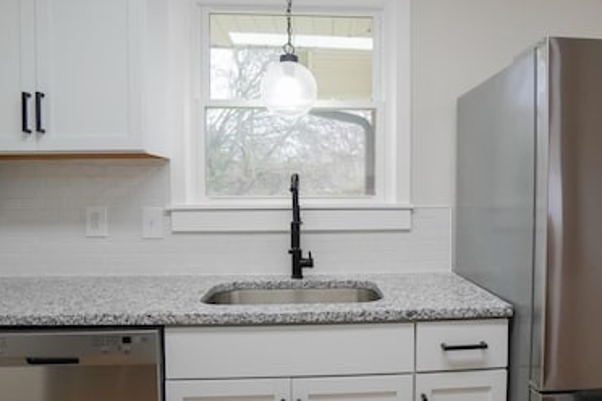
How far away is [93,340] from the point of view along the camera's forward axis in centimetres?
137

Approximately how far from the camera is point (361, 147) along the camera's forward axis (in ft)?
6.64

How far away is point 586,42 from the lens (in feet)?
3.59

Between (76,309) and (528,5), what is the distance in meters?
2.32

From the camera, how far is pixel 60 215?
2074mm

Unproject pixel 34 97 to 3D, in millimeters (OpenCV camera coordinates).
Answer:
(-991, -386, 1749)

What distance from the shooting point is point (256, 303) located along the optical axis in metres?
1.94

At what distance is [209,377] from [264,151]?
1.07 metres

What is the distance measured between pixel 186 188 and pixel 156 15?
74cm

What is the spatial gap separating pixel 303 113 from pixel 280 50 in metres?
0.37

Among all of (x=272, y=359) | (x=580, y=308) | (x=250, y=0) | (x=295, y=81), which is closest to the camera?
(x=580, y=308)

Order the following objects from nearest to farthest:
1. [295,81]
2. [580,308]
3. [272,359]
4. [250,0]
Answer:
1. [580,308]
2. [272,359]
3. [295,81]
4. [250,0]

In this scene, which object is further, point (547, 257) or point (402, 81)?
point (402, 81)

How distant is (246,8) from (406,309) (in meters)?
1.58

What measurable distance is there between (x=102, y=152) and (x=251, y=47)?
2.74 feet

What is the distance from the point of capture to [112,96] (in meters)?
1.73

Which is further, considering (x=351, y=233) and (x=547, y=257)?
(x=351, y=233)

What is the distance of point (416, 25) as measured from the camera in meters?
1.95

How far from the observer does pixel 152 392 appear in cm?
136

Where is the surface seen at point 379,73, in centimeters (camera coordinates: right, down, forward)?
(40, -62, 200)

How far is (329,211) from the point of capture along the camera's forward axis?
196 centimetres

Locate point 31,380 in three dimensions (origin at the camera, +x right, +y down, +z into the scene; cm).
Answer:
(-82, 57, 139)

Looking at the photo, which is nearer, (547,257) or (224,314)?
(547,257)
